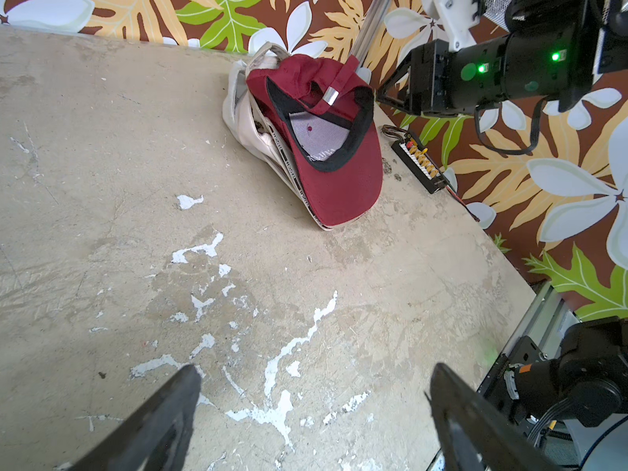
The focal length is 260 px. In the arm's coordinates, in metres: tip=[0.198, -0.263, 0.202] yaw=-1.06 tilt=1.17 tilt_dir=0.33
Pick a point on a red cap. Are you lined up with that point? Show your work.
Red cap: pixel (314, 97)
Spot straight below the gripper: (232, 424)
Offset right in the picture ≈ 0.034 m
Offset up in the picture ≈ 0.402 m
Picture right, in the arm's axes = (cos(yaw), sin(yaw)) = (cos(-1.06), sin(-1.06)) = (0.489, -0.872)
Picture up, in the arm's axes = (-sin(yaw), cos(yaw)) = (0.872, 0.489)
Move = offset right * picture right + offset up * picture up = 0.034 * (0.489, -0.872) + 0.402 * (0.872, 0.489) = (0.367, 0.167) m
New position = tip + move = (0.198, -0.263) + (0.367, 0.167) = (0.565, -0.096) m
Length of the move = sqrt(0.367^2 + 0.167^2) = 0.403 m
Lined up (within 0.02 m)? 0.403 >= 0.02, so no
